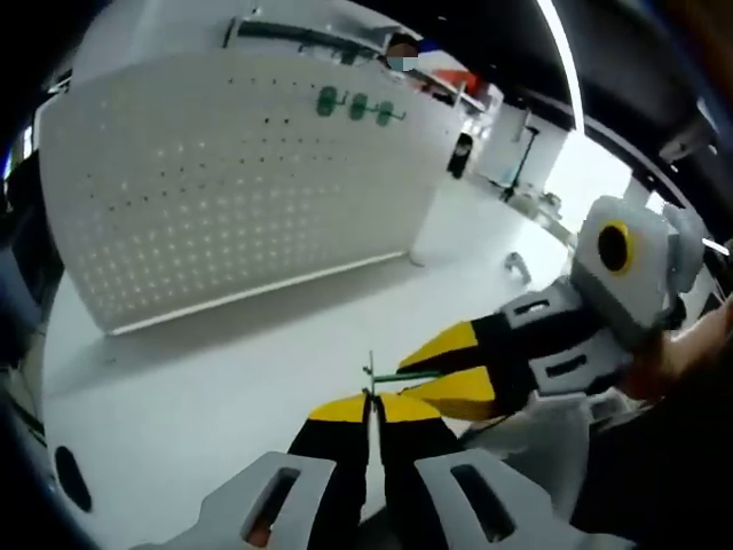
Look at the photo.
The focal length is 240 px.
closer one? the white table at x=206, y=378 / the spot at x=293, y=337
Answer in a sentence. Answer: Of the white table at x=206, y=378 and the spot at x=293, y=337, the shallower in depth is the white table at x=206, y=378.
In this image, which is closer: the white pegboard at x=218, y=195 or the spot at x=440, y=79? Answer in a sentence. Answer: The nearer to the camera, of the white pegboard at x=218, y=195 and the spot at x=440, y=79, is the white pegboard at x=218, y=195.
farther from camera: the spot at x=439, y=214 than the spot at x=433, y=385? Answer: yep
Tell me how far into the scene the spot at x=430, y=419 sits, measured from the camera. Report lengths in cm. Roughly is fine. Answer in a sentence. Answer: The distance from the camera to the spot at x=430, y=419 is 7 cm.
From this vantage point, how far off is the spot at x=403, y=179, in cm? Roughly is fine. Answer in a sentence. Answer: The image puts the spot at x=403, y=179 at a depth of 44 cm.
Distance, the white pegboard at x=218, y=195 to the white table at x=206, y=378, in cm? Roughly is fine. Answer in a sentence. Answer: The direct distance between the white pegboard at x=218, y=195 and the white table at x=206, y=378 works out to 24 cm.
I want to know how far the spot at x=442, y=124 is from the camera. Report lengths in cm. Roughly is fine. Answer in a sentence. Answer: The estimated depth of the spot at x=442, y=124 from the camera is 39 cm.
